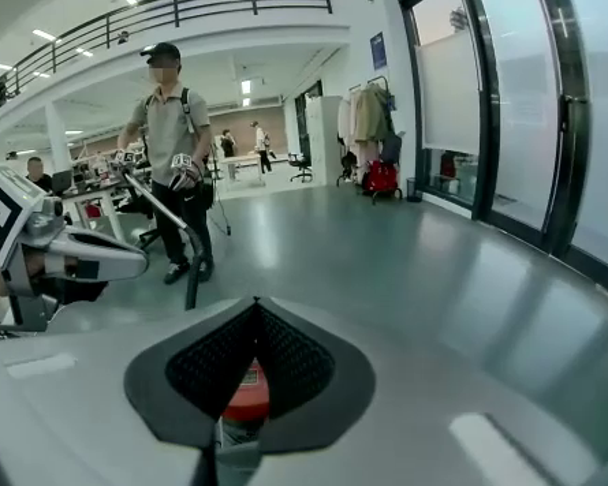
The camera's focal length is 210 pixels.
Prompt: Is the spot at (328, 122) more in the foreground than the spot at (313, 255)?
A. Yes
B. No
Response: B.

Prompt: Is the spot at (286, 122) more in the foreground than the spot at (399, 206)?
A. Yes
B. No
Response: B.

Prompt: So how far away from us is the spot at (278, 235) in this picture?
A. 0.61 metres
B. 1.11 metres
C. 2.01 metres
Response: C.

